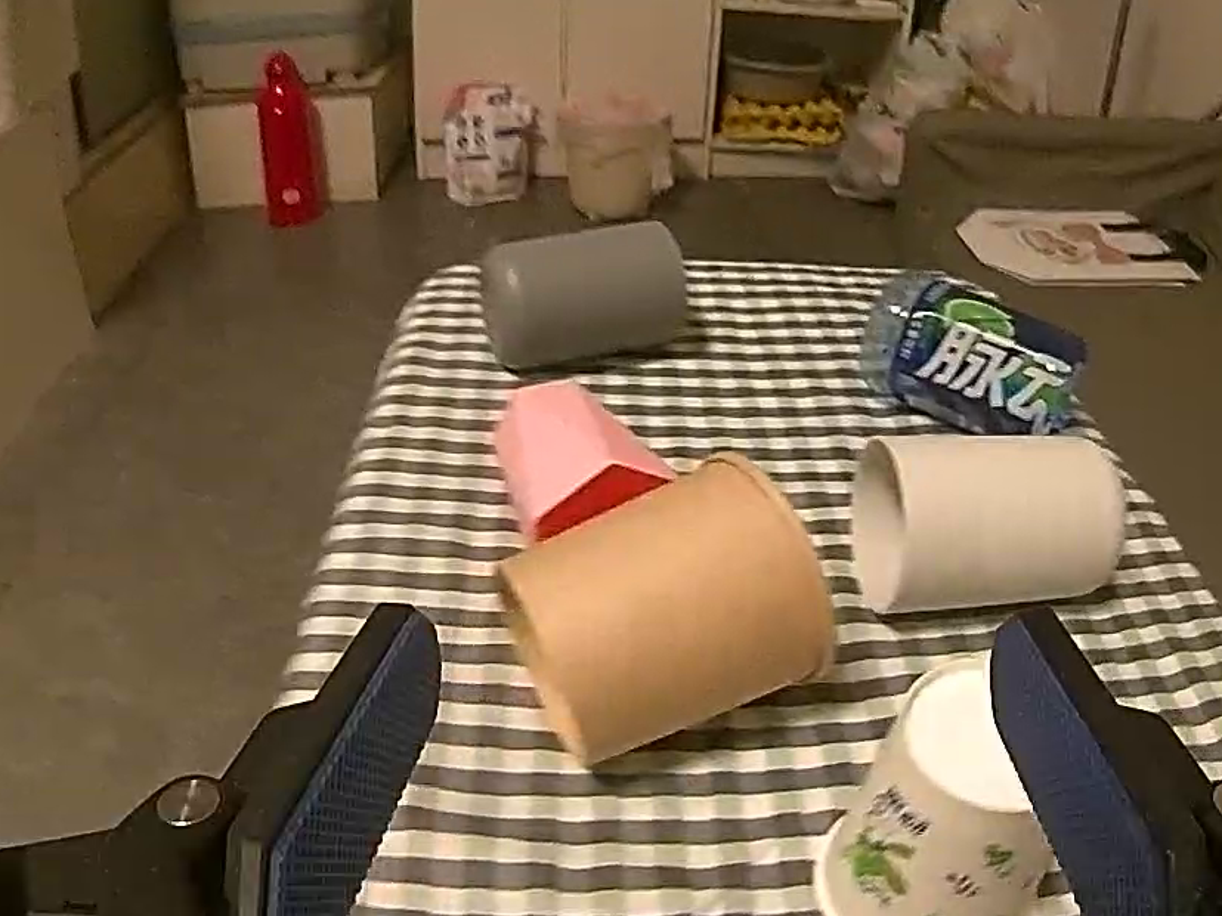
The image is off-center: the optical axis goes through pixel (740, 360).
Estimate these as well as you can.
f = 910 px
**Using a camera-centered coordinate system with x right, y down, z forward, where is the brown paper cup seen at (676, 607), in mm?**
-10, 65, 257

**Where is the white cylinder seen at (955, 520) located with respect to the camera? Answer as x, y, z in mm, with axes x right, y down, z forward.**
88, 50, 318

